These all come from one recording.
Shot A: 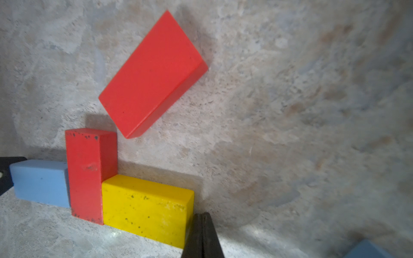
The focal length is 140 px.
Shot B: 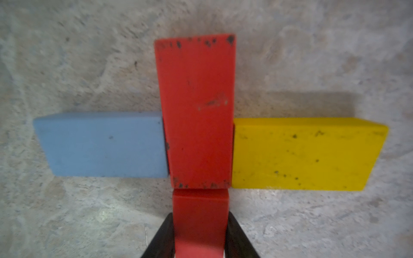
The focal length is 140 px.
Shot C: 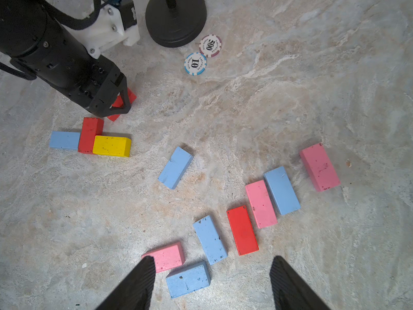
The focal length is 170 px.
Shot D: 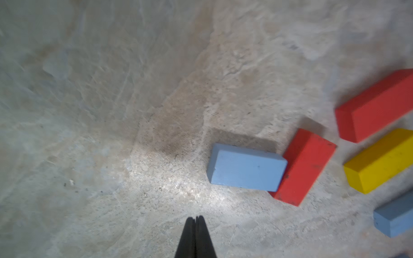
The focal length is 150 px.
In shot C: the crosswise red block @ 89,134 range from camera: 32 centimetres
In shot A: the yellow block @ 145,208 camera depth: 9 centimetres
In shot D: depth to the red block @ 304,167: 13 centimetres
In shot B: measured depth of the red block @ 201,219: 8 centimetres
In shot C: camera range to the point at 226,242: 26 centimetres
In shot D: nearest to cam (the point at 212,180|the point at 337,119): the point at 212,180
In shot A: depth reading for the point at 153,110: 8 centimetres
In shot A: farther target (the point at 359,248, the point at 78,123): the point at 78,123
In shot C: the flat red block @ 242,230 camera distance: 25 centimetres
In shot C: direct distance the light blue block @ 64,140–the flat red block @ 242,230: 34 centimetres
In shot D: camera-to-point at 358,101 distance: 13 centimetres
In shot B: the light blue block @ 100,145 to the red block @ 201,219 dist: 6 centimetres
